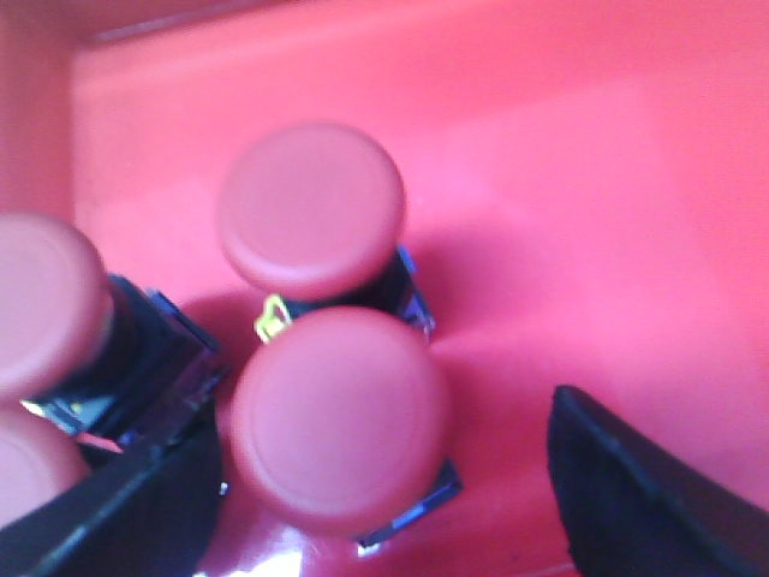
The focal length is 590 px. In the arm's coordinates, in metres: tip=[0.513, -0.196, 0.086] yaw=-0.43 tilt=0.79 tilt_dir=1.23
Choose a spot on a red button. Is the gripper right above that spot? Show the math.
Red button: pixel (340, 409)
Spot straight below the gripper: (395, 437)
Offset right in the picture ≈ -0.008 m
Offset up in the picture ≈ 0.003 m
Picture right, in the arm's axes = (cos(yaw), sin(yaw)) = (cos(-0.43), sin(-0.43)) = (0.909, -0.417)
Picture up, in the arm's axes = (-sin(yaw), cos(yaw)) = (0.417, 0.909)
Move = offset right · picture right + offset up · picture up = -0.008 · (0.909, -0.417) + 0.003 · (0.417, 0.909) = (-0.006, 0.006) m
Goal = tip + move = (0.513, -0.196) + (-0.006, 0.006) = (0.507, -0.190) m
Distance to move = √((-0.006)² + 0.006²) = 0.008 m
Lined up (within 0.02 m)? 0.008 < 0.02, so yes
